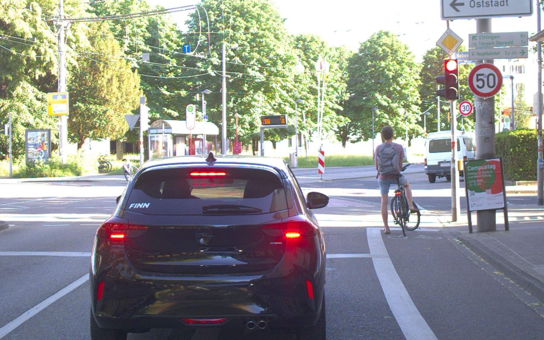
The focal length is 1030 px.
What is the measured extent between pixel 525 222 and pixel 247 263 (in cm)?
1406

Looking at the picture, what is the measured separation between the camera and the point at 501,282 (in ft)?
38.1

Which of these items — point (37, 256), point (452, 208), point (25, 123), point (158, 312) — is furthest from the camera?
point (25, 123)

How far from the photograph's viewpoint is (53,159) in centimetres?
5586

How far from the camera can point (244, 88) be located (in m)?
75.9

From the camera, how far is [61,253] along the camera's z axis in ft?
47.4

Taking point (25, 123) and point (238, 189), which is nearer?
point (238, 189)

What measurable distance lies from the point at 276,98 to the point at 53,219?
59.1 meters

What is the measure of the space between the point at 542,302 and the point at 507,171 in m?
28.6

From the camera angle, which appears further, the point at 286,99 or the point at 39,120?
the point at 286,99

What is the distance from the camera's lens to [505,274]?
1231 centimetres

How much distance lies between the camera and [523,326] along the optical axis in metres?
8.83

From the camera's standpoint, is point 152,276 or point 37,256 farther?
point 37,256

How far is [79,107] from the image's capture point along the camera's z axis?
5479 cm

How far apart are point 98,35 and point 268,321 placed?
2295 inches

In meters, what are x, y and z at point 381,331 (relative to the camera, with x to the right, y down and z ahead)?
(0.92, 1.35, 8.63)

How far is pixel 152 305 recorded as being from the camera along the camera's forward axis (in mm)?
7055

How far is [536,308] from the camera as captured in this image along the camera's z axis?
9.71m

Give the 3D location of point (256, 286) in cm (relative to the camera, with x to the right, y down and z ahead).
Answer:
(-10, 76, 673)

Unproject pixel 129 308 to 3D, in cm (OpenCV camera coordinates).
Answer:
(-97, 94, 696)

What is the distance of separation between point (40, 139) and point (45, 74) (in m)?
8.61

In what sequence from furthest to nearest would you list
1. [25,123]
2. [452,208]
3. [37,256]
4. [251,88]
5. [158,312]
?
[251,88] > [25,123] > [452,208] > [37,256] > [158,312]

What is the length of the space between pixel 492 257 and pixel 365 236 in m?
3.90
